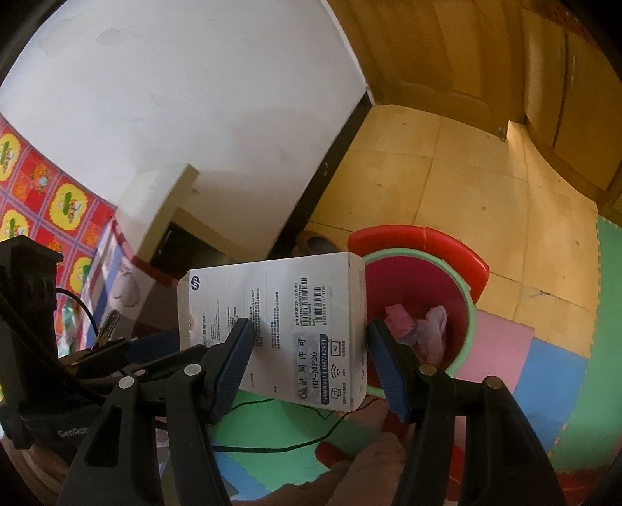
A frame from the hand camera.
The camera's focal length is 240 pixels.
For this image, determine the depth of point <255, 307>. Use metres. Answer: 0.118
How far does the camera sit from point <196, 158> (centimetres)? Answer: 60.7
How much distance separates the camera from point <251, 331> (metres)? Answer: 0.106
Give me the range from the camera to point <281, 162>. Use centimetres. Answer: 88.3
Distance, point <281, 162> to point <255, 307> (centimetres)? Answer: 86.8
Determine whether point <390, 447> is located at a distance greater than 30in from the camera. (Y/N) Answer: N
